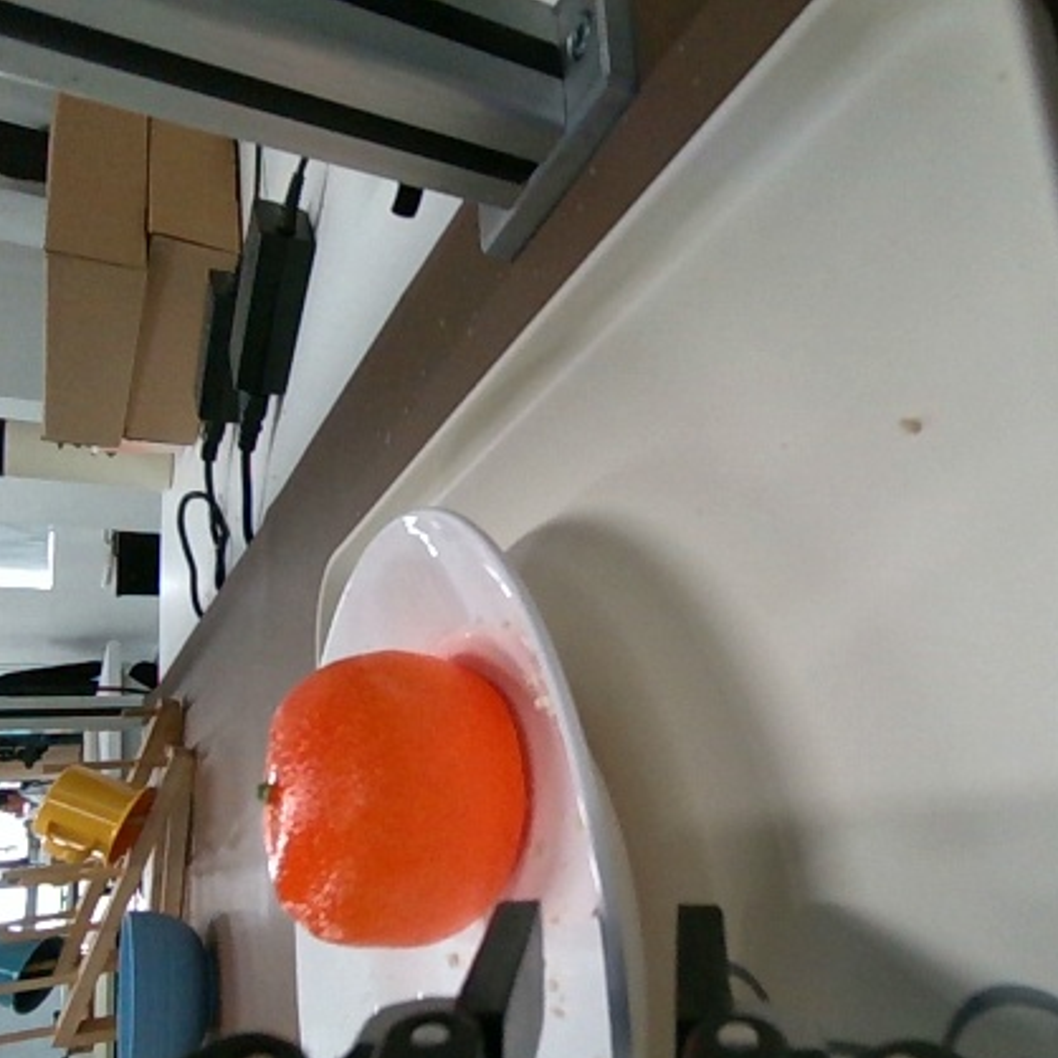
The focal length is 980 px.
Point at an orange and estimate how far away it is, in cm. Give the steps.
Position in the image: (396, 793)
Endpoints: (396, 651), (396, 945)
Span in the image = 945 − 651 = 294 px
Actual span ≈ 6.9 cm
Depth = focal length × actual span / span in the image = 980 × 6.9 / 294 = 23.0 cm
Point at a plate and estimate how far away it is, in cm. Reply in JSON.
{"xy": [434, 591], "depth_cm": 25.8}
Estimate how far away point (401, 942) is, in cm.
23.4
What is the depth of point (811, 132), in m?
0.175
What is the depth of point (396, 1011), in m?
0.125
